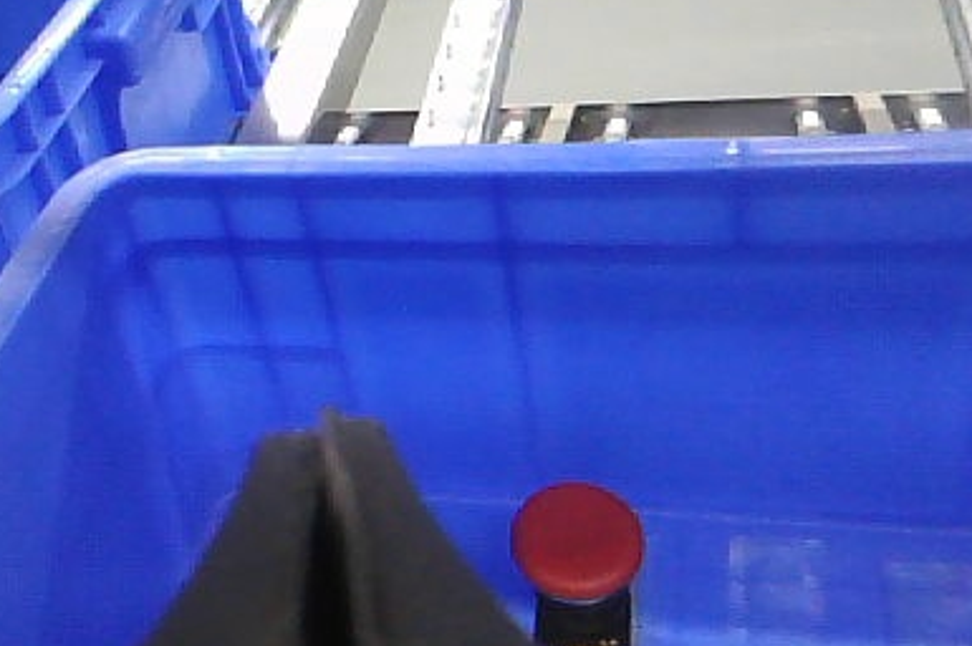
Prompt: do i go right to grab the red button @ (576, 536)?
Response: Yes.

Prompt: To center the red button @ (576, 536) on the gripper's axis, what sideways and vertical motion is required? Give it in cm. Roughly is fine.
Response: 8 centimetres right, 15 centimetres down.

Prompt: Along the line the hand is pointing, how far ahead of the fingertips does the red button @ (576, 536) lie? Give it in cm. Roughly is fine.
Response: 20 centimetres.

